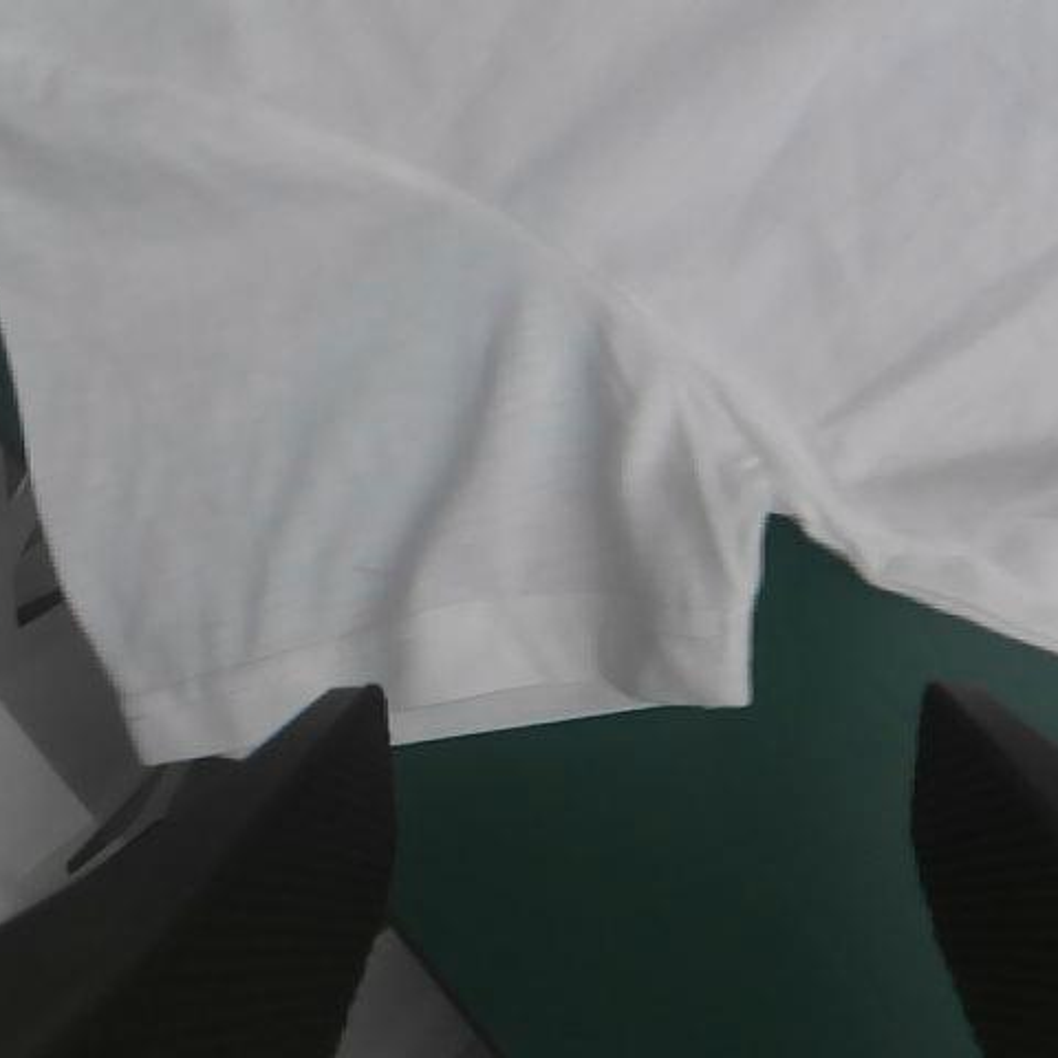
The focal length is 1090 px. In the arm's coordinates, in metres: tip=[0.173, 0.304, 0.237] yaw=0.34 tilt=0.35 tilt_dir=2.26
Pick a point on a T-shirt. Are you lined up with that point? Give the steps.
T-shirt: at (437, 325)
Going straight down, the gripper lands at: (708, 597)
Gap right in the image ~ -0.072 m
Gap up in the image ~ 0.065 m
Image right, in the arm's axes = (cos(yaw), sin(yaw)) = (cos(0.34), sin(0.34)) = (0.943, 0.333)
Image up, in the arm's axes = (-sin(yaw), cos(yaw)) = (-0.333, 0.943)
Move = gap right * image right + gap up * image up = -0.072 * (0.943, 0.333) + 0.065 * (-0.333, 0.943) = (-0.090, 0.037) m
New position = tip + move = (0.173, 0.304) + (-0.090, 0.037) = (0.083, 0.341) m
Distance to move = sqrt((-0.090)**2 + 0.037**2) = 0.097 m
Lined up (within 0.02 m)? 0.097 >= 0.02, so no
